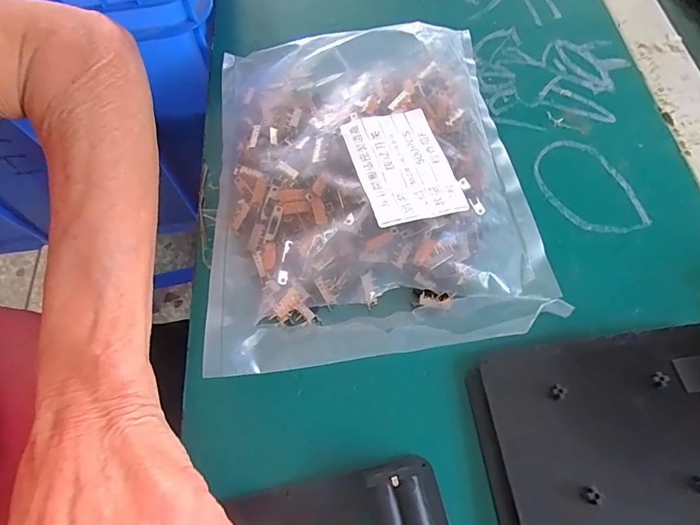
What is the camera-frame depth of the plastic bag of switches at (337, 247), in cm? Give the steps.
Edges: (208, 307), (573, 307)
Actual size across the view ≈ 20.6 cm
Size in the image = 573 - 208 = 365 px
Focal length ≈ 440 px
Distance = focal length · actual size / size in the image = 440 · 20.6 / 365 = 24.8 cm
